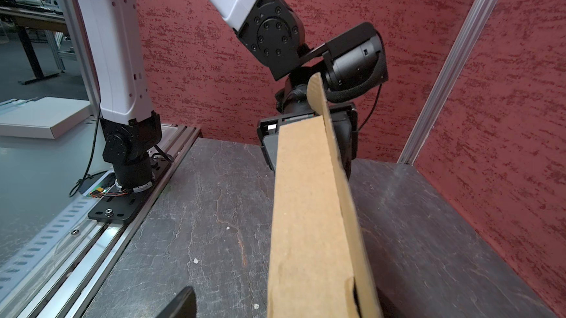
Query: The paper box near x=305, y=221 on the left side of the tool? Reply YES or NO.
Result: NO.
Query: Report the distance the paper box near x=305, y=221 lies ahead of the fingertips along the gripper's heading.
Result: Approx. 22 mm.
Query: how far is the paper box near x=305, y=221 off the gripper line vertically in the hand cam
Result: 22 mm up.
